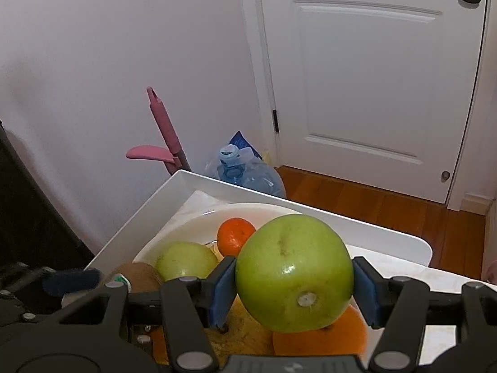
Prompt: Please tell me the depth of the green fruit located at (x=293, y=269) as seen from the camera. Answer in m. Reply in plain English.
Response: 0.112 m or so.

Prompt: How far off is the large orange located at (x=346, y=336) from whoever took this picture, in m? Reply in plain English.
Response: About 0.175 m from the camera.

Prompt: Width of the green fruit located at (x=293, y=269) please. Answer in m. Reply in plain English.
Response: I'd put it at 0.044 m.

